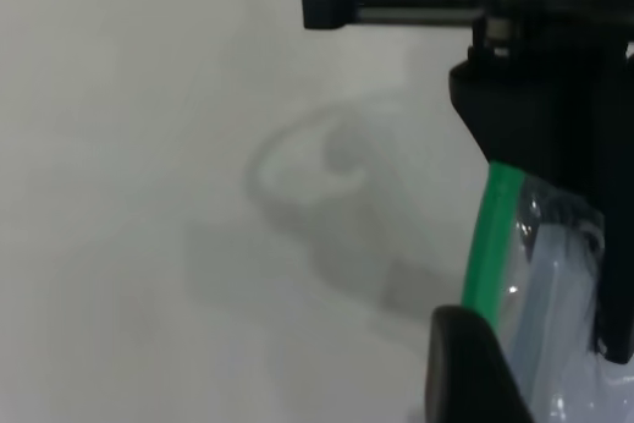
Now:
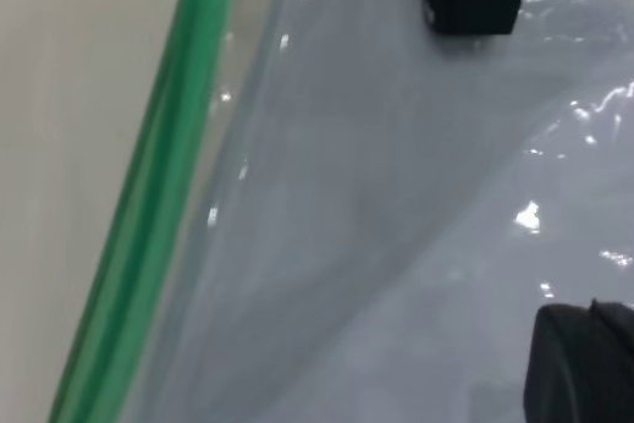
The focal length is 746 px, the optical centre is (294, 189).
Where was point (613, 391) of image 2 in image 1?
on the gripper
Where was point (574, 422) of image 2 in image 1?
on the gripper
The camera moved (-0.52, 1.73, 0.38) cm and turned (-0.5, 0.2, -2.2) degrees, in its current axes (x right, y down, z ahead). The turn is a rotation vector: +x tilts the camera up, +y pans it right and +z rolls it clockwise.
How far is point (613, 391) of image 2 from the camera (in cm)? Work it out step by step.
Same point in image 1: it moves with the camera, so can't triangulate
Estimated depth ≈ 9.6 cm
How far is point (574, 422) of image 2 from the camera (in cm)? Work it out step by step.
Same point in image 1: it moves with the camera, so can't triangulate
Estimated depth ≈ 10.3 cm
